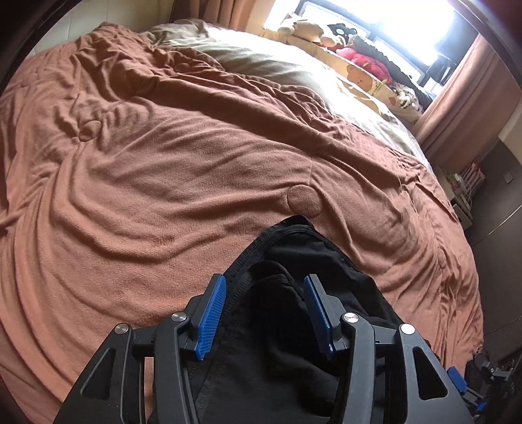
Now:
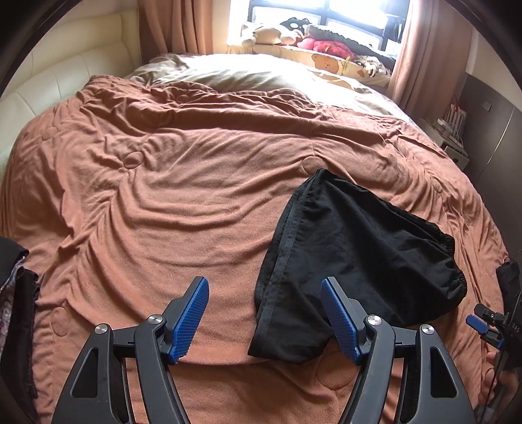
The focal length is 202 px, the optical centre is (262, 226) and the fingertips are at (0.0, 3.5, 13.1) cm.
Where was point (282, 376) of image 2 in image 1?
out of view
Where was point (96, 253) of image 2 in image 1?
[15, 245]
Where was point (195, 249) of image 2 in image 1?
[100, 286]
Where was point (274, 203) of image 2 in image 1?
[226, 245]
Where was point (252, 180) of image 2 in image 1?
[208, 200]
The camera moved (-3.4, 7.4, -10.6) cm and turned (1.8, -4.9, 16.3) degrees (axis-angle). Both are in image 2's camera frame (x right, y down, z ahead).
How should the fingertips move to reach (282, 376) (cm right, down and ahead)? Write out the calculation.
Match in image 1: out of view, so can't triangulate
Estimated depth ≈ 17.3 cm
Right of the camera ≈ 2.1 cm
Down from the camera ≈ 16.2 cm
From the fingertips = (right, down, depth) − fingertips = (2.1, 16.2, 17.3) − (0.0, 3.5, 13.1) = (2.1, 12.7, 4.2) cm
If I closed now, would that point be between the fingertips? no
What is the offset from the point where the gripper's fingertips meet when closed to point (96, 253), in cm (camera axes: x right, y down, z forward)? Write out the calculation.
Match in image 1: (15, 245)
Lens distortion: too large to triangulate
Estimated depth ≈ 22.6 cm
Right of the camera ≈ -25.2 cm
Down from the camera ≈ 4.0 cm
From the fingertips = (right, down, depth) − fingertips = (-25.2, 4.0, 22.6) − (0.0, 3.5, 13.1) = (-25.2, 0.5, 9.5) cm
If I closed now, would that point be between the fingertips? no
